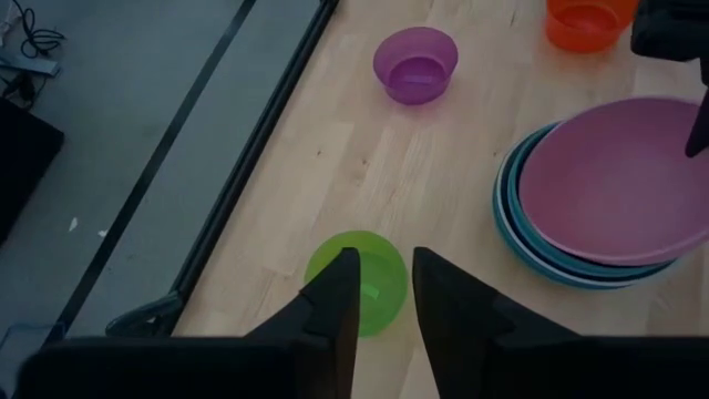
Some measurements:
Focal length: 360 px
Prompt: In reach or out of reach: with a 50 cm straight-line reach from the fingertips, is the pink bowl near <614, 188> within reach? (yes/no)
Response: yes

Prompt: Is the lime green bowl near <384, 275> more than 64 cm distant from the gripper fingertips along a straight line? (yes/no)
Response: no

